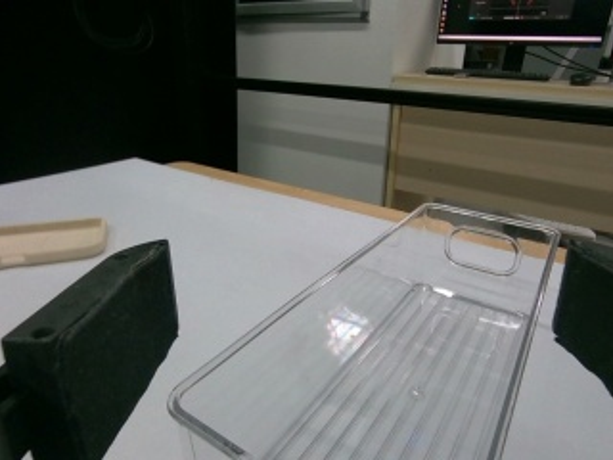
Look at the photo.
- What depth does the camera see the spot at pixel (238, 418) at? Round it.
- 0.18 m
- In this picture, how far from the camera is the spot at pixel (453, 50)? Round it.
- 1.89 m
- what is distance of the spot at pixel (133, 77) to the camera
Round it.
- 1.52 m
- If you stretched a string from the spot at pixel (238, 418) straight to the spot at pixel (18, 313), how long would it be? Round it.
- 0.22 m
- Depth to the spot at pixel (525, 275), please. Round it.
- 0.29 m
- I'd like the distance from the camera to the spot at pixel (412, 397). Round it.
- 0.23 m
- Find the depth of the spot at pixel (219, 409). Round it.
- 0.16 m
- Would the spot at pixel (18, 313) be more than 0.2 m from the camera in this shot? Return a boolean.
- true
